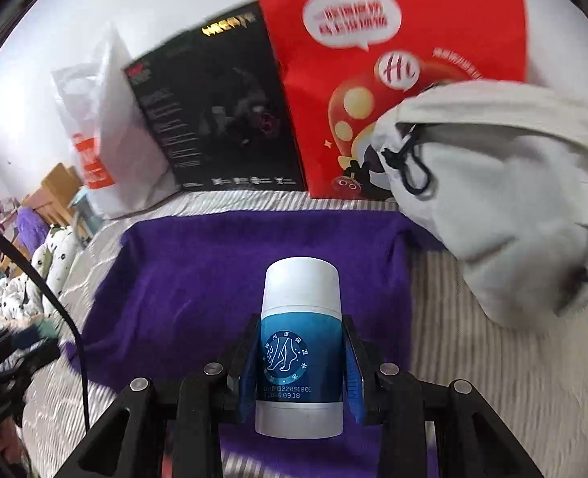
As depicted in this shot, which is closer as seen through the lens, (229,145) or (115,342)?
(115,342)

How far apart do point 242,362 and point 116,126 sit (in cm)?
35.3

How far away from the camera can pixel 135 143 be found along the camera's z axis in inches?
11.47

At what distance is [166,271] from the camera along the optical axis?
0.887 ft

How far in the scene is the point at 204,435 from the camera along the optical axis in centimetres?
4.4

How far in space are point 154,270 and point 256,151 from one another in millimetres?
193

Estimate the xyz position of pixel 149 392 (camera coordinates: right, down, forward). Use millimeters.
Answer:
(-46, 47, 57)

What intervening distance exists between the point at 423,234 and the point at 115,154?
1.300ft

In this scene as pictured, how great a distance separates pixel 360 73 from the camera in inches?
6.49

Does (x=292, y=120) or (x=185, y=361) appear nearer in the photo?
(x=185, y=361)

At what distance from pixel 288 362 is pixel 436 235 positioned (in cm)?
12.4

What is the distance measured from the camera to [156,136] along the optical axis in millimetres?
302

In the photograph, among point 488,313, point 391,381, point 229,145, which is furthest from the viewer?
point 229,145

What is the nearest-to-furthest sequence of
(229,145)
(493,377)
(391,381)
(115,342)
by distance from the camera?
(391,381) → (493,377) → (115,342) → (229,145)

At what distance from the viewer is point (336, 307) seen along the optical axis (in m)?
0.098

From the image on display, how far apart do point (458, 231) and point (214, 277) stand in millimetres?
224

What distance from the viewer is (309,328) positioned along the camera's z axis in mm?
88

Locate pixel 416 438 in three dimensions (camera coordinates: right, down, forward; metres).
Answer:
(0.030, 0.048, 0.041)

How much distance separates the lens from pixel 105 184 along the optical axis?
30.3 centimetres

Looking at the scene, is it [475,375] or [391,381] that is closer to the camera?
[391,381]

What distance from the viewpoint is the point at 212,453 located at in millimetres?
40

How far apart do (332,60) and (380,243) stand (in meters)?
0.162

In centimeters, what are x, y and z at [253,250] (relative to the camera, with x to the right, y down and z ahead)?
(-4.2, 1.2, 25.8)
